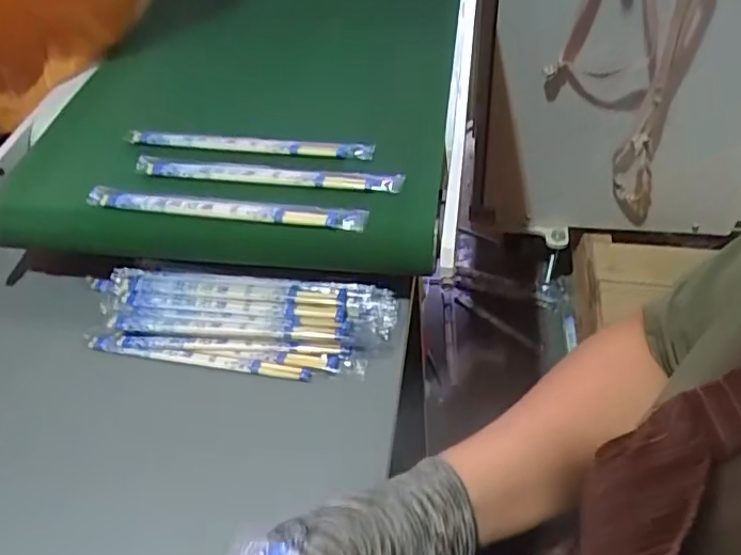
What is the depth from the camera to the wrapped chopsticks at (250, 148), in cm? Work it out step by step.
Edge pixels: (127, 137), (375, 153)
Physical span across the line of sight ≈ 21.5 cm
Span in pixels = √((375 - 127)² + (153 - 137)²) = 249 px
Focal length ≈ 610 px
Depth = focal length · physical span / span in pixels = 610 · 21.5 / 249 = 52.7 cm
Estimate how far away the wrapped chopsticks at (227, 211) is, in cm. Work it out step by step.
Edge pixels: (88, 197), (367, 222)
Physical span across the line of sight ≈ 21.9 cm
Span in pixels = √((367 - 88)² + (222 - 197)²) = 280 px
Depth = focal length · physical span / span in pixels = 610 · 21.9 / 280 = 47.7 cm
